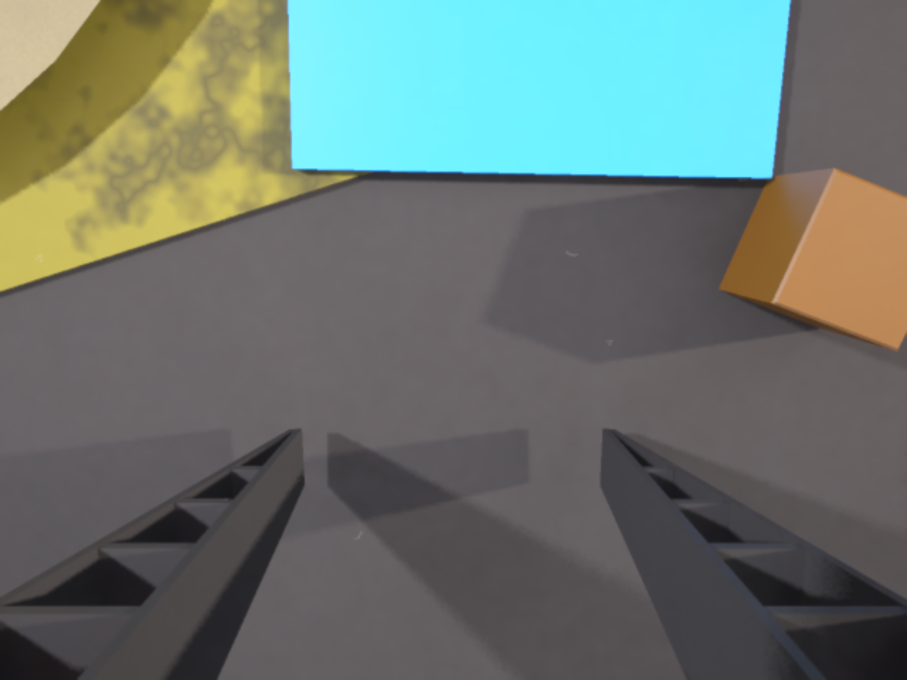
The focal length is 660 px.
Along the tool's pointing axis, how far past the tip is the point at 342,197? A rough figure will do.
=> 1 centimetre
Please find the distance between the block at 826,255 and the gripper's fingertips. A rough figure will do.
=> 9 centimetres
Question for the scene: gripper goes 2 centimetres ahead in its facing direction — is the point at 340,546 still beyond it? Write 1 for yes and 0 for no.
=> 0
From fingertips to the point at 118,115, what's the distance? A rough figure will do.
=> 11 centimetres
